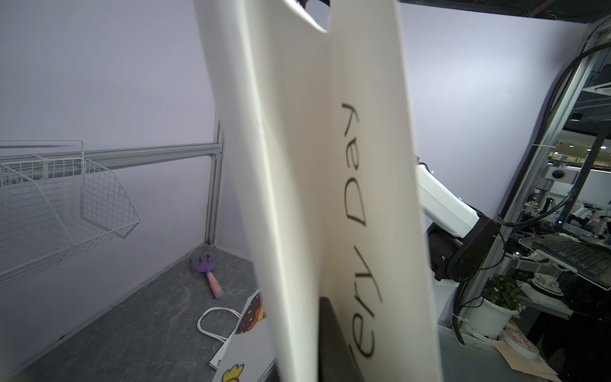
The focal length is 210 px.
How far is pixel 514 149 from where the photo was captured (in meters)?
0.632

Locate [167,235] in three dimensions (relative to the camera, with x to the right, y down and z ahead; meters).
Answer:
(-0.472, 0.148, 0.718)

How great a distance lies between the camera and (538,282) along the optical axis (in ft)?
3.390

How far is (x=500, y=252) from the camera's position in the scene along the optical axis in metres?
0.665

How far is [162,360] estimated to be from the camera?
0.485 metres

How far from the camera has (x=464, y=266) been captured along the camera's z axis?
0.373 m

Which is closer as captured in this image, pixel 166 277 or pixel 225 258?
pixel 166 277

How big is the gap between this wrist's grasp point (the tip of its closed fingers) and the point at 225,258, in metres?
0.842

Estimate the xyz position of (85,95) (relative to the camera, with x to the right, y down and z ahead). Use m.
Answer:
(-0.444, -0.173, 0.425)

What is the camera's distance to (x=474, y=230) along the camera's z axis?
0.368 m

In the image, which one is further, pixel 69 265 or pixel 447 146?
pixel 447 146

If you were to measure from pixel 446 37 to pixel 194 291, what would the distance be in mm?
1043

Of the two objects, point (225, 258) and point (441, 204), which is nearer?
point (441, 204)

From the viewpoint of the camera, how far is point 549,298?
100.1cm

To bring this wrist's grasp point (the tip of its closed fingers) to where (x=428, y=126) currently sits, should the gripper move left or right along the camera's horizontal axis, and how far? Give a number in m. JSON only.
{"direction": "right", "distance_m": 0.378}

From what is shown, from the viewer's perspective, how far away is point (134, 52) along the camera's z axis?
0.490 m

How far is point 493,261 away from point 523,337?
36.3 cm

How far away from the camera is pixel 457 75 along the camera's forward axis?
632 mm

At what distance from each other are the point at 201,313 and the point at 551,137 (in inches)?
42.35

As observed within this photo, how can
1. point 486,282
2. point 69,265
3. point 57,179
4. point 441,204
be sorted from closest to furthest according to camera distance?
1. point 441,204
2. point 57,179
3. point 69,265
4. point 486,282

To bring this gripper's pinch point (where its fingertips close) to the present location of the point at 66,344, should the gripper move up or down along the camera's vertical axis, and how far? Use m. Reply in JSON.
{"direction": "down", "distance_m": 0.272}

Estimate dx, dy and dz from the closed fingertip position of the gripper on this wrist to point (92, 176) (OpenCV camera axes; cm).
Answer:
(-46.3, -7.5, 36.3)

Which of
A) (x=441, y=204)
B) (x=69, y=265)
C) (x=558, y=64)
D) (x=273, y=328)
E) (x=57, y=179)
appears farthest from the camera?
(x=558, y=64)

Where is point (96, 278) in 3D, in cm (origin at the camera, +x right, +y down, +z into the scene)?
(-53.0, 21.0, 53.6)

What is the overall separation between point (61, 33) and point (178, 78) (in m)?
0.251

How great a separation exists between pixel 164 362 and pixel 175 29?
771 mm

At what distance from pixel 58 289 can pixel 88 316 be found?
114mm
